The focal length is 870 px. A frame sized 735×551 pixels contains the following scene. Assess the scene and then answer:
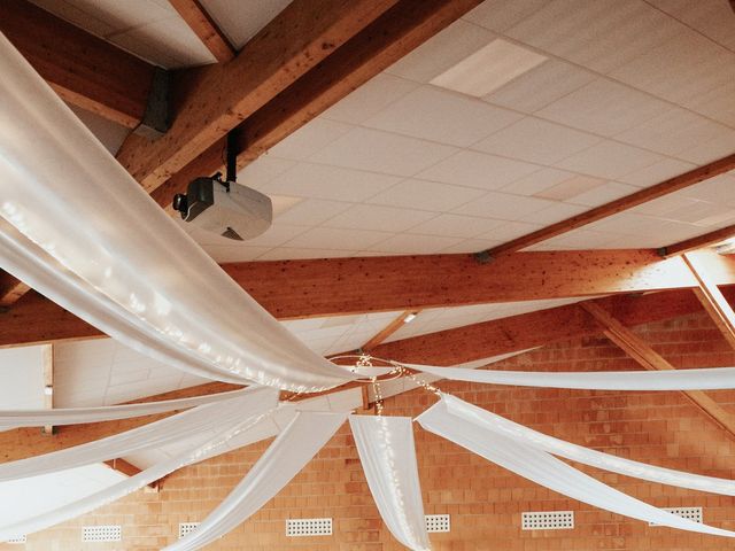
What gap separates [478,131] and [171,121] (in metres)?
1.48

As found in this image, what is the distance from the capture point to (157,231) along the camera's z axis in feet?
7.36

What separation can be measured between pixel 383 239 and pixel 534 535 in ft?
20.1

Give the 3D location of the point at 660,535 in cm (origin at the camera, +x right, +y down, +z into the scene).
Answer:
(351, 311, 1034)

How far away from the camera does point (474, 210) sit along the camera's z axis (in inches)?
222

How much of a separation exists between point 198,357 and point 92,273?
0.95 m

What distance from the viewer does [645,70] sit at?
374 cm

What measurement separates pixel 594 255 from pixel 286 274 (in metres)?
3.19

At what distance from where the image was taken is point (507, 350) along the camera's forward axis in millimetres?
10531

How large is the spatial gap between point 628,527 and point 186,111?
345 inches

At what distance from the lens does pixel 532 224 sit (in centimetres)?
630

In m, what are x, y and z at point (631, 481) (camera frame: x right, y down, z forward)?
(3.22, 2.52, 10.56)

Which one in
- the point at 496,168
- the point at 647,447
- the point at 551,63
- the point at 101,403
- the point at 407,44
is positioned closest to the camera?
the point at 407,44

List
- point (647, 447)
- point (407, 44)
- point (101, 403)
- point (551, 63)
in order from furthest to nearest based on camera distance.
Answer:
point (647, 447) → point (101, 403) → point (551, 63) → point (407, 44)

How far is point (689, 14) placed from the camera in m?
3.28

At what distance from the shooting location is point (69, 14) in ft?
10.2

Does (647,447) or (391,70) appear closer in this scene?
(391,70)

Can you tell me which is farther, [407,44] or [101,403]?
[101,403]

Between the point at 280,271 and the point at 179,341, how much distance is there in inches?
122

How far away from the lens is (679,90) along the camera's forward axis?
404cm

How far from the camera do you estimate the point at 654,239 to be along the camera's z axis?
774 cm

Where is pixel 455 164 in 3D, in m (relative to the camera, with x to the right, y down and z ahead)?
(0.47, -0.59, 4.63)
